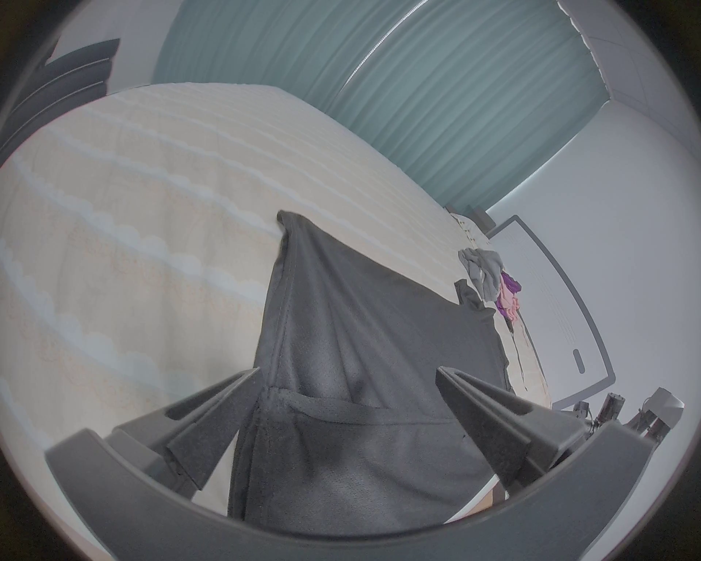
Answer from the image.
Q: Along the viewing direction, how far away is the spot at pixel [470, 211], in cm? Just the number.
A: 172.0
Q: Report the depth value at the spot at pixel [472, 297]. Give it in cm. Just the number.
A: 43.6
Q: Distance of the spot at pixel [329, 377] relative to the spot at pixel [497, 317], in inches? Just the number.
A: 29.6
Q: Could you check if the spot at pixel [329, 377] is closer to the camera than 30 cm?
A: Yes.
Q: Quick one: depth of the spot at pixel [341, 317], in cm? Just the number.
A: 17.2
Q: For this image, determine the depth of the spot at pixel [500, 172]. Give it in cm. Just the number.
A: 133.5
